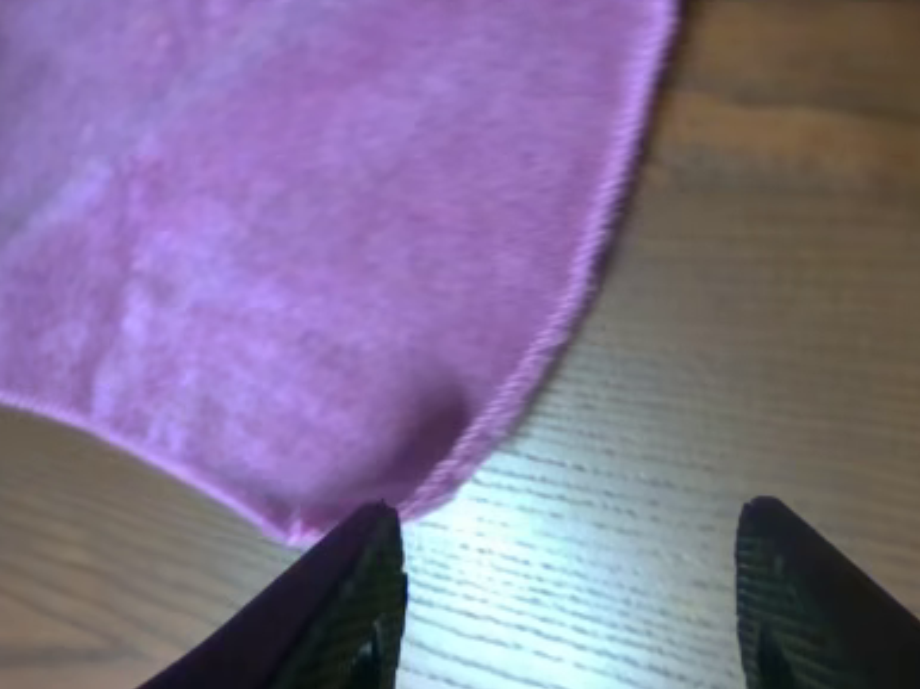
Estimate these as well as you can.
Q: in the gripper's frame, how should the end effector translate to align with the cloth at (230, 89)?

103 mm to the left, then 25 mm up

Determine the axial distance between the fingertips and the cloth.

167 mm

